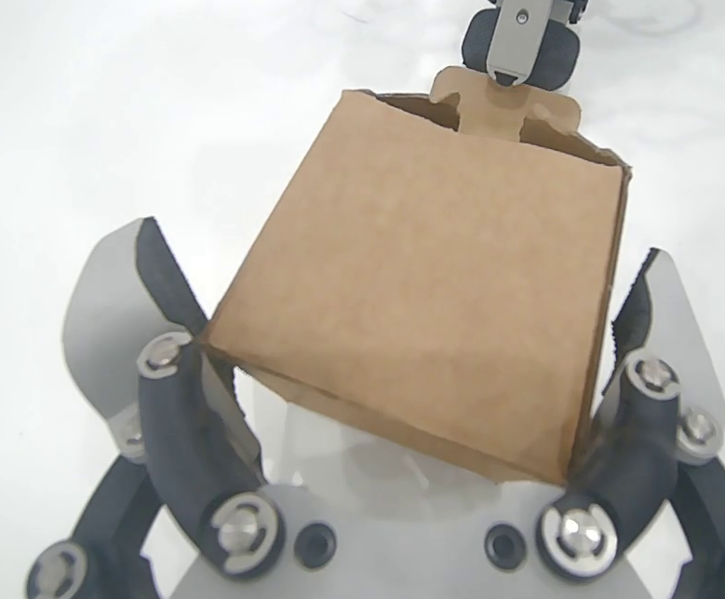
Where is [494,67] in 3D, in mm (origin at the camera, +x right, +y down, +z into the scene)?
(60, -106, 187)

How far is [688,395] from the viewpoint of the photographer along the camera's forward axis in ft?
0.262

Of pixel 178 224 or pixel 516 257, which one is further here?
pixel 178 224

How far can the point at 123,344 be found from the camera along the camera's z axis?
87 millimetres

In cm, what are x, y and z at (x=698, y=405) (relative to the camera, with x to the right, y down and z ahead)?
(6.3, 2.1, 7.9)

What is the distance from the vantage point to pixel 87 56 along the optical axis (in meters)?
0.257

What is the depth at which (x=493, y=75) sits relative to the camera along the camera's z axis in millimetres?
194

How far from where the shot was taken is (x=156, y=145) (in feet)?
0.740

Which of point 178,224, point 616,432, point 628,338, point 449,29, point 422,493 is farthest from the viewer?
point 449,29

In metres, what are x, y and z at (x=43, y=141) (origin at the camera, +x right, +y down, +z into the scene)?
(-0.166, -0.081, 0.234)

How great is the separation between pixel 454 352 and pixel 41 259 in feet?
0.655

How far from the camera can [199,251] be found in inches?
7.90

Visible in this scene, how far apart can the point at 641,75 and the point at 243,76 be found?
0.738ft

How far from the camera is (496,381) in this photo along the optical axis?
0.087 meters

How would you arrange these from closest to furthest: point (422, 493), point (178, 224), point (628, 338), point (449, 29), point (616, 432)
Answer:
point (616, 432) < point (628, 338) < point (422, 493) < point (178, 224) < point (449, 29)

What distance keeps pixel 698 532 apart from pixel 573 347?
0.036m

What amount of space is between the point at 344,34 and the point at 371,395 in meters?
0.234

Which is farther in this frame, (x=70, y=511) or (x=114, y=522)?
(x=70, y=511)

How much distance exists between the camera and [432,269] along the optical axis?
0.097 metres

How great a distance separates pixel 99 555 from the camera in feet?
0.251

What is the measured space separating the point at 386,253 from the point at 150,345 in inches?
1.94

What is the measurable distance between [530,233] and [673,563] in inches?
4.93

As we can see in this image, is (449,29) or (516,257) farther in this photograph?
(449,29)
